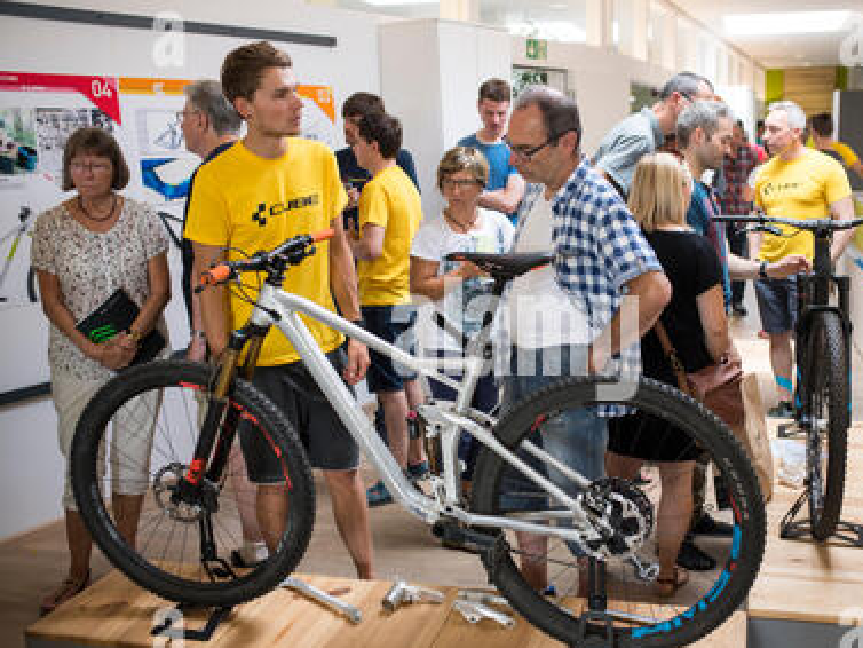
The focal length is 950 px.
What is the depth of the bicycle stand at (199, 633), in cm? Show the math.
Edges: (150, 634), (232, 607)
Actual size ≈ 20.6 cm
Size in the image = √((232 − 150)² + (634 − 607)²) = 86 px
Distance from the camera = focal length × actual size / size in the image = 950 × 20.6 / 86 = 227.6 cm
